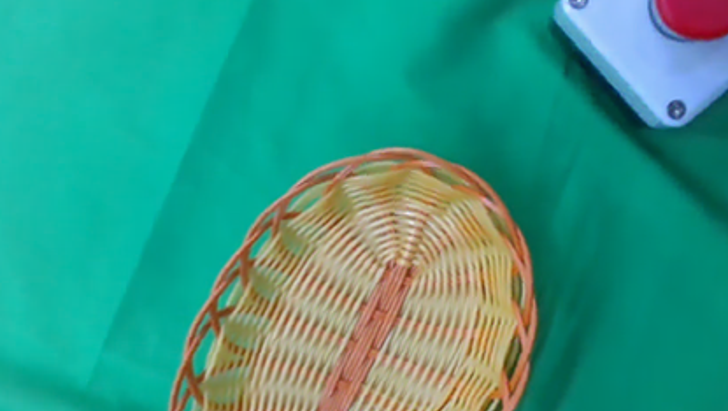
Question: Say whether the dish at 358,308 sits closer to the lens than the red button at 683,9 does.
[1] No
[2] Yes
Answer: 1

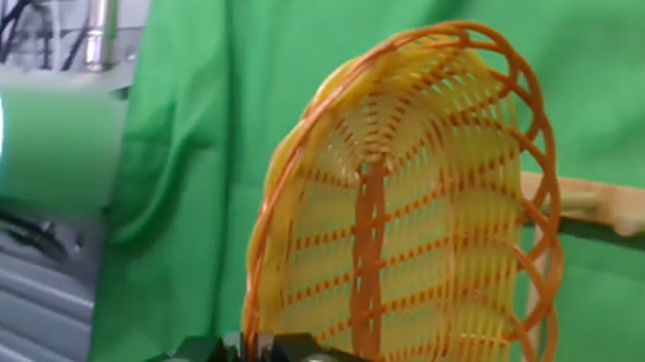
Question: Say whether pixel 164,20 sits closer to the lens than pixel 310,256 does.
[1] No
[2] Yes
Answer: 1

